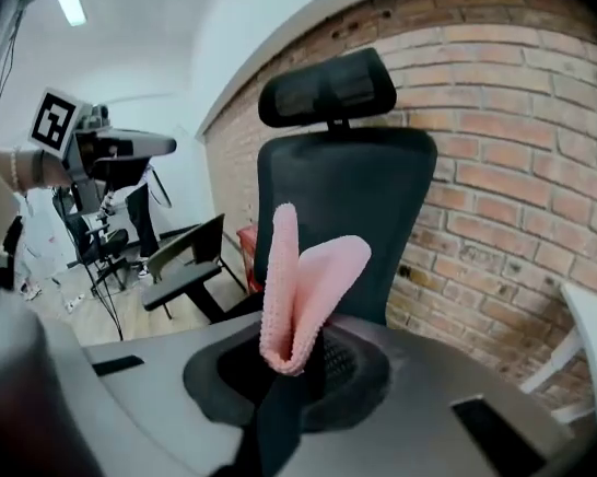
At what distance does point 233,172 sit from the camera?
54.60 inches

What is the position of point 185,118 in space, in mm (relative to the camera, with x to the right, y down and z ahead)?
(-1710, -1798, 1824)

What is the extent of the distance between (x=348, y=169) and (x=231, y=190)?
56.82 inches

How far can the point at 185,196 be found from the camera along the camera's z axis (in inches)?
89.09

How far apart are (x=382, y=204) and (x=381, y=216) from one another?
30 mm

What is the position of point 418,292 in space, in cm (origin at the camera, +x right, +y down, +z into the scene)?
(37.4, 17.4, 45.1)

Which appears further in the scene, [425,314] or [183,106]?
[183,106]

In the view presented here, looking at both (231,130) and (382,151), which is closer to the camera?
(382,151)

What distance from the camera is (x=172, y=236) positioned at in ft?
7.61

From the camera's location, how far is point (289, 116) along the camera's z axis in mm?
407

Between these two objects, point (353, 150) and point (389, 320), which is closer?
point (353, 150)

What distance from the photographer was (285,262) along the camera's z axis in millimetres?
94

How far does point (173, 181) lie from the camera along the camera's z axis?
205.7 centimetres

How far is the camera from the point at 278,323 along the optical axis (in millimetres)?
83

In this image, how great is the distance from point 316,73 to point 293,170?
11.43 inches

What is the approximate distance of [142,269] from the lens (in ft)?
4.63

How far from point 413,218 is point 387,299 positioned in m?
0.21
